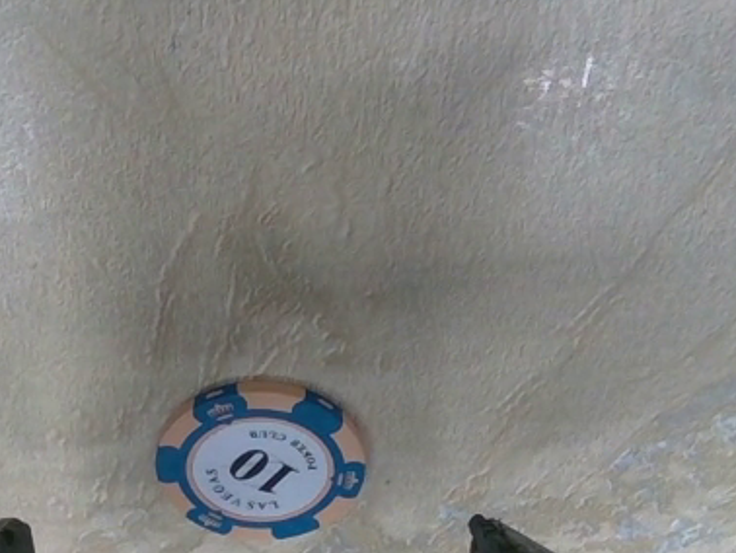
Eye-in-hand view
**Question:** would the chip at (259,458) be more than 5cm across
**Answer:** no

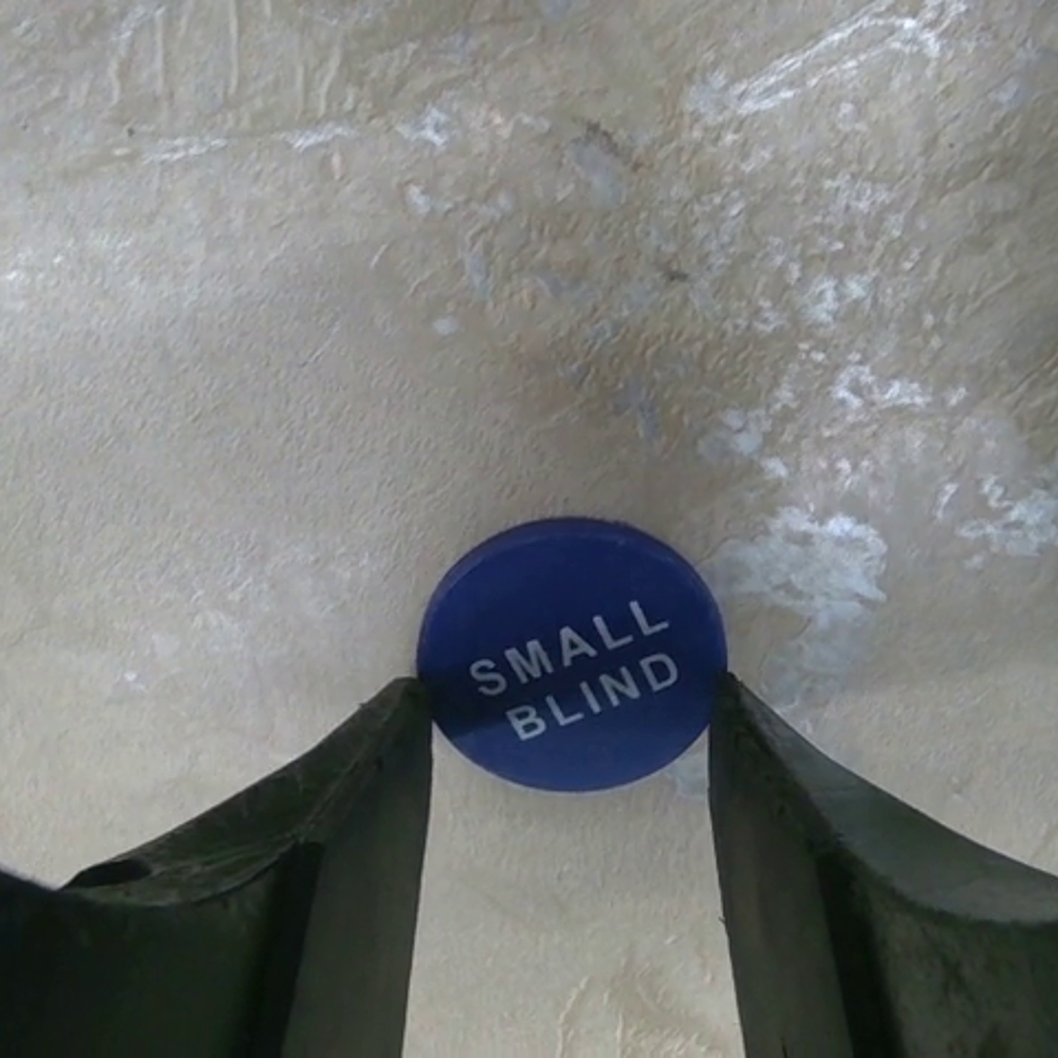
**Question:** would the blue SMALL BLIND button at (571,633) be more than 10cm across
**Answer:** no

